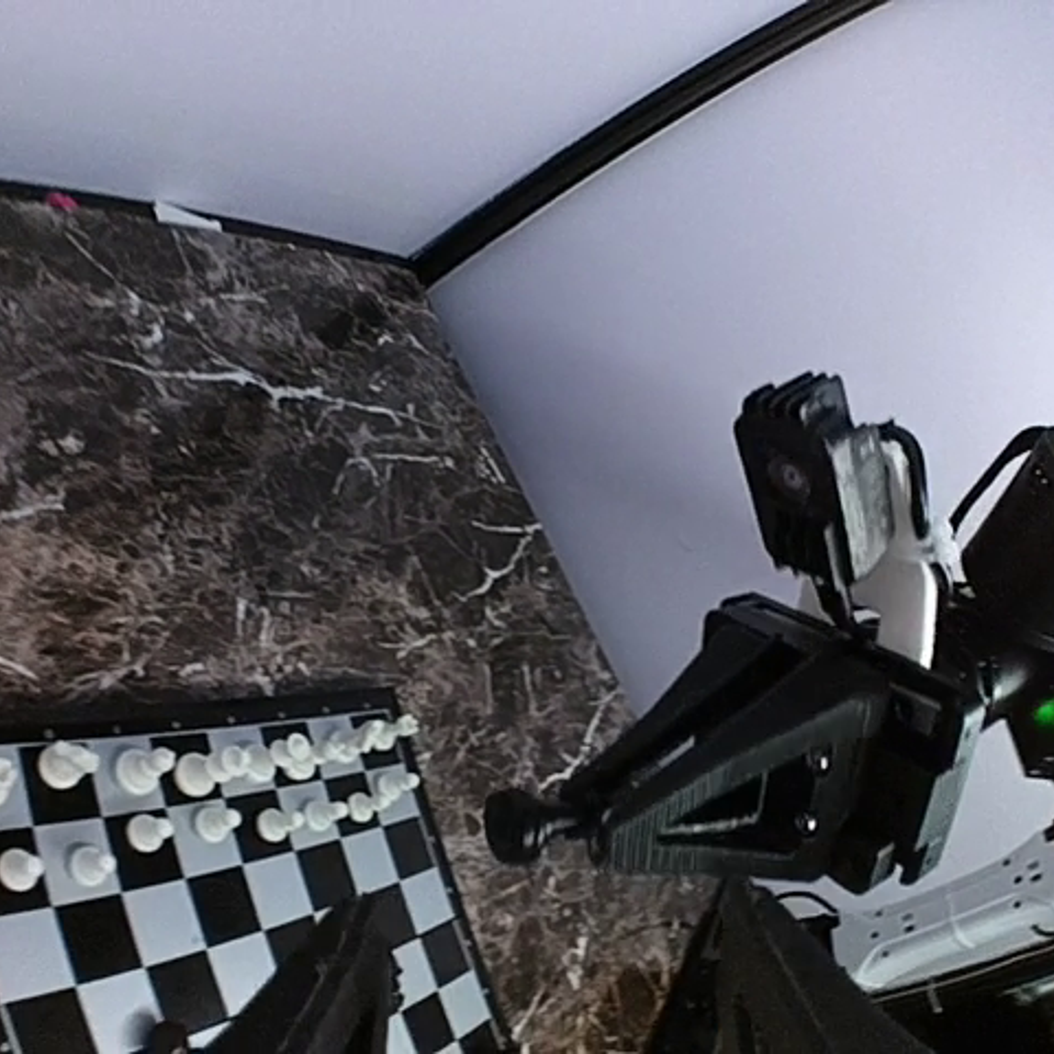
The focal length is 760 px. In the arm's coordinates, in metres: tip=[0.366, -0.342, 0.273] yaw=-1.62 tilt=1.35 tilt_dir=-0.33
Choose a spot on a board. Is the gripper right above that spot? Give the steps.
Board: at (69, 967)
Where the gripper would land: (39, 980)
Gap right in the image ≈ 0.011 m
Gap up in the image ≈ 0.010 m
Image right, in the arm's axes = (cos(yaw), sin(yaw)) = (cos(-1.62), sin(-1.62)) = (-0.049, -0.999)
Image up, in the arm's axes = (-sin(yaw), cos(yaw)) = (0.999, -0.049)
Move = gap right · image right + gap up · image up = 0.011 · (-0.049, -0.999) + 0.010 · (0.999, -0.049) = (0.009, -0.011) m
Target = tip + move = (0.366, -0.342) + (0.009, -0.011) = (0.375, -0.353) m
Length of the move = √(0.009² + (-0.011)²) = 0.014 m
Lined up (within 0.02 m)? 0.014 < 0.02, so yes
